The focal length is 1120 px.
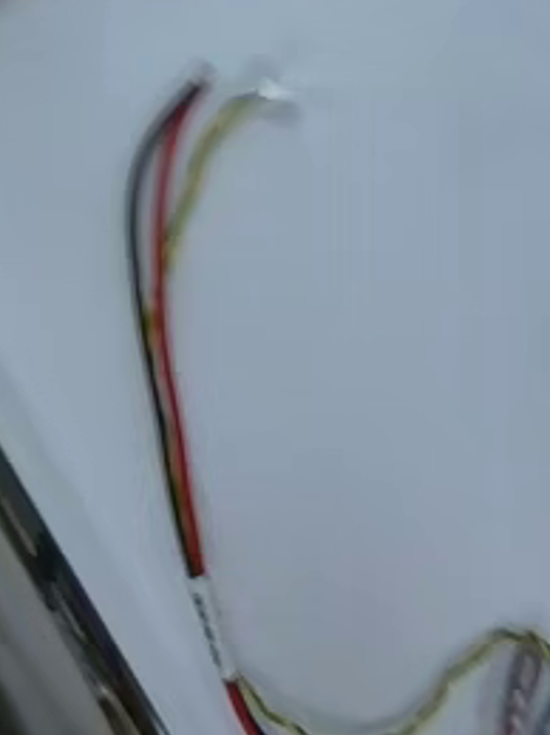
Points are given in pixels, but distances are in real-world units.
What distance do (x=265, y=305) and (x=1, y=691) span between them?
0.298 ft

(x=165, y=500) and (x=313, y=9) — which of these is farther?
(x=165, y=500)

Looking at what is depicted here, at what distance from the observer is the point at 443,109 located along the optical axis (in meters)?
0.211

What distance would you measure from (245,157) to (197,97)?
1.4 cm

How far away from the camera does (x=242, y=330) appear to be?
0.222m

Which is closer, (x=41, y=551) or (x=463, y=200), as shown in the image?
(x=463, y=200)

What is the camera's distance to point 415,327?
21.9cm

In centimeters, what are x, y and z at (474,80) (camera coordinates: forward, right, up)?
(20.9, 3.6, 5.2)

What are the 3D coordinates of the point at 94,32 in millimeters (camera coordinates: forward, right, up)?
(215, -34, 62)

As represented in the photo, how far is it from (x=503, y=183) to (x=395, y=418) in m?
0.049

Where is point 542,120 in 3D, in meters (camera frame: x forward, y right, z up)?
(0.210, 0.049, 0.045)

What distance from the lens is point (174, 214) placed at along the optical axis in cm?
21.9

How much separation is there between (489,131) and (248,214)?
0.047m

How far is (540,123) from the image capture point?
210 mm

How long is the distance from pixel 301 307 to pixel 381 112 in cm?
3.9

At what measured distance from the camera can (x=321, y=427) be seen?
224 millimetres

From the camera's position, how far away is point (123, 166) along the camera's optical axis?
0.219 meters

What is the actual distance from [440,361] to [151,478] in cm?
6.3

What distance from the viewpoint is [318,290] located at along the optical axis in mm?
219

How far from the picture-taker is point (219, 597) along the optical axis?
0.765 feet
